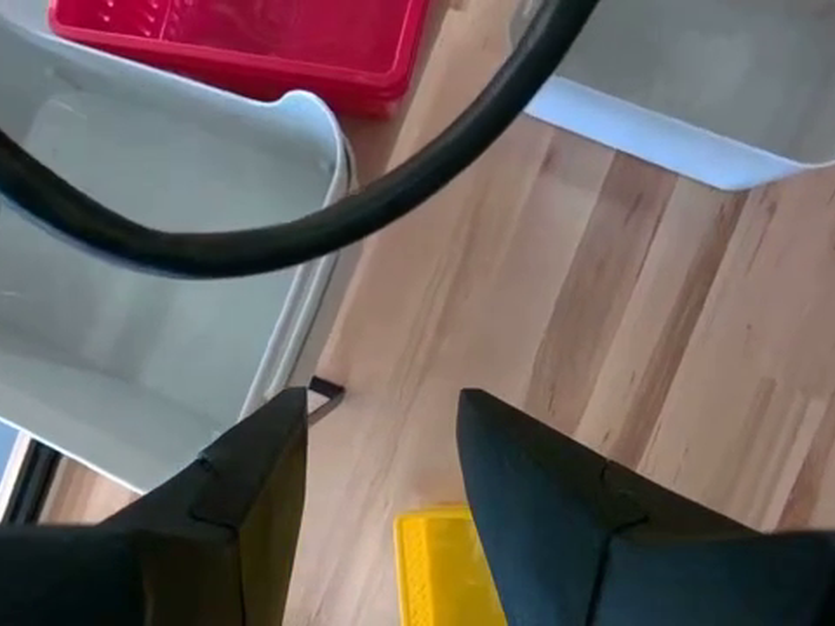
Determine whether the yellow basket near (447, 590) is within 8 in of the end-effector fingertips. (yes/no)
No

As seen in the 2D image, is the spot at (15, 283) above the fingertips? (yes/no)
Yes

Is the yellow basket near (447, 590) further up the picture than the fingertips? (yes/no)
No

